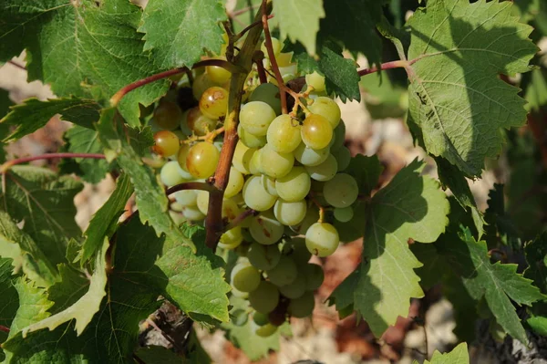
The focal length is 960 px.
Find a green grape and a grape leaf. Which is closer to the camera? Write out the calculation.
Green grape: at (283, 134), depth ≈ 43.5 cm
Grape leaf: at (392, 248), depth ≈ 49.5 cm
Comparison: 43.5 < 49.5
Answer: green grape
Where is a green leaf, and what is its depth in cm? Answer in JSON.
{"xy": [138, 172], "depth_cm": 39.6}
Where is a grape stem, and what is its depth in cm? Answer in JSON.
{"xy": [170, 74], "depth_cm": 45.1}
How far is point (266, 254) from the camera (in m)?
0.515
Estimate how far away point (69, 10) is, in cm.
47.1
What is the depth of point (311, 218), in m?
0.499
